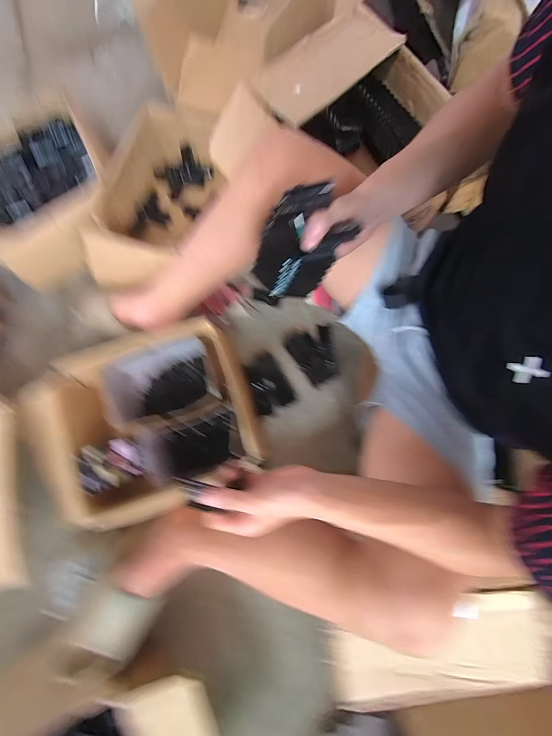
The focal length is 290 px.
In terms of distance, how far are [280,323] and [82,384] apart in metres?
0.448

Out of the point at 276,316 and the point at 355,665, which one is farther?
the point at 276,316

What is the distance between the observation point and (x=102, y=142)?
70.1 centimetres

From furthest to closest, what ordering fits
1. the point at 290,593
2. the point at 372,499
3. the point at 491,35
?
the point at 491,35 → the point at 290,593 → the point at 372,499

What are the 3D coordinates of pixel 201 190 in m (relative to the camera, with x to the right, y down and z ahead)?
(-0.198, -0.472, 0.766)

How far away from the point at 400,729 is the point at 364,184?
0.899 m

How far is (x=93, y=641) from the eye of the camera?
0.453m

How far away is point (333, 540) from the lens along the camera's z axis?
1.338 feet

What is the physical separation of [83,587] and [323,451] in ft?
1.649

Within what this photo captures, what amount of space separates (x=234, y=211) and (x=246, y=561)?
1.883 feet

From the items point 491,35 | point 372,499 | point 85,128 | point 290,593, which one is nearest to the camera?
point 372,499

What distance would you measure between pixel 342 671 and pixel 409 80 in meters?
1.033

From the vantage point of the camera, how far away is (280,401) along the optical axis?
2.147ft

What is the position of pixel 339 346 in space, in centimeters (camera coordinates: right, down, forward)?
(14.8, -5.1, 67.7)

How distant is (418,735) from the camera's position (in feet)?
1.672

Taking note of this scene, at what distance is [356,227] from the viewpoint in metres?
0.303

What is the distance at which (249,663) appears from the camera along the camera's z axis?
0.543m

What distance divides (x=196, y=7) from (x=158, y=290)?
103.5 cm

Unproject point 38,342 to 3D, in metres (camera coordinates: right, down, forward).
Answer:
(-0.584, -0.064, 0.711)

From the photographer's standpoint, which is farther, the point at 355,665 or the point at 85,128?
the point at 85,128

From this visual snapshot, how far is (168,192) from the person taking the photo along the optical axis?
30.60 inches

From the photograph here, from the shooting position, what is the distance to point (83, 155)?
74.2cm

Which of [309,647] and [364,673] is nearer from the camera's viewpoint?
[364,673]
